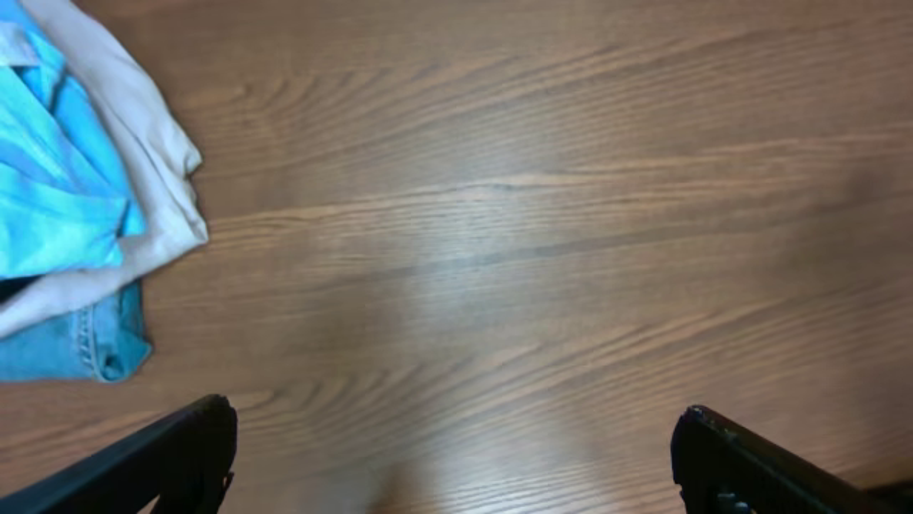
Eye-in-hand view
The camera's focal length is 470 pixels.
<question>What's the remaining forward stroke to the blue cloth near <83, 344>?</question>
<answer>22.9 centimetres</answer>
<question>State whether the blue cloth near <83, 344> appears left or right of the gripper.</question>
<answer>left</answer>
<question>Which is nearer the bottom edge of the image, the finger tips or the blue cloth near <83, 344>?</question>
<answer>the finger tips</answer>
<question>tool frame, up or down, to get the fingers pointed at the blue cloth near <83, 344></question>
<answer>down</answer>
